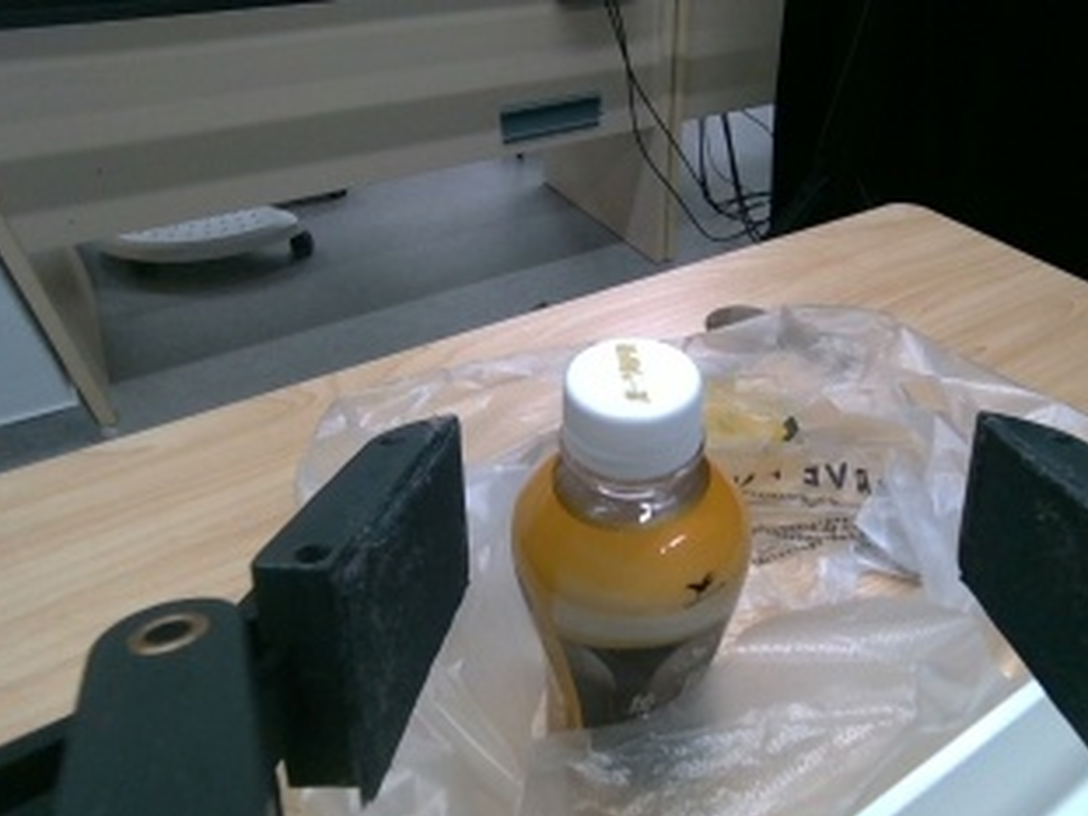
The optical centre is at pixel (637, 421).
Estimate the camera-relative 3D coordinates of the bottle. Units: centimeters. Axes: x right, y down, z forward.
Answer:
-0.2, 2.0, 16.4
